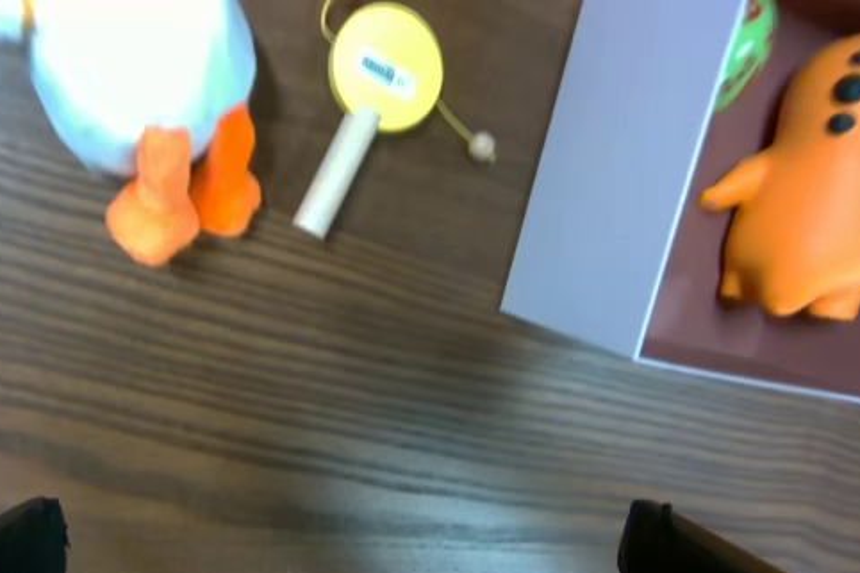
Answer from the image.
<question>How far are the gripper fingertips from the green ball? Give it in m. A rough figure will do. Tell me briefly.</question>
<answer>About 0.26 meters.</answer>
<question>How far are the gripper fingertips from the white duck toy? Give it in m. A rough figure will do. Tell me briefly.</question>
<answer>About 0.14 meters.</answer>
